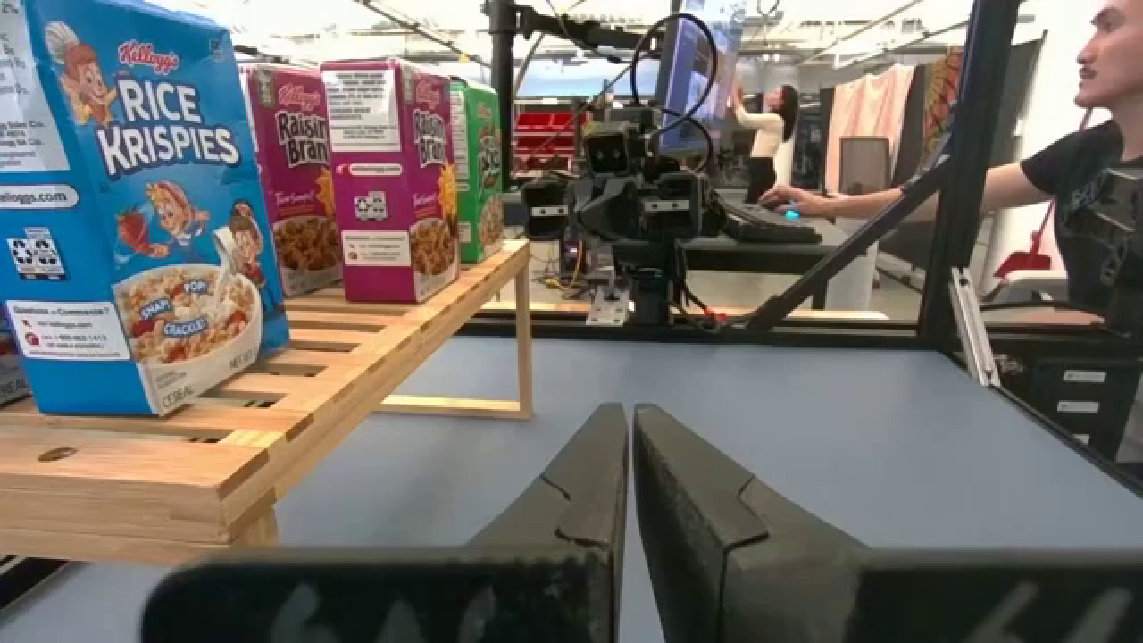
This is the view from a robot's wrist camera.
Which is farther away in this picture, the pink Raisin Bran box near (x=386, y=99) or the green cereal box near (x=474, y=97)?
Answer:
The green cereal box
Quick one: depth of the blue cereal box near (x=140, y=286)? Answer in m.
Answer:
0.169 metres
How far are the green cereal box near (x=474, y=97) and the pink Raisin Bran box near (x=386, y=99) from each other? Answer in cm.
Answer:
12.2 centimetres
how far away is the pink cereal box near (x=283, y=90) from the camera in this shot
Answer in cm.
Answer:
30.4 centimetres
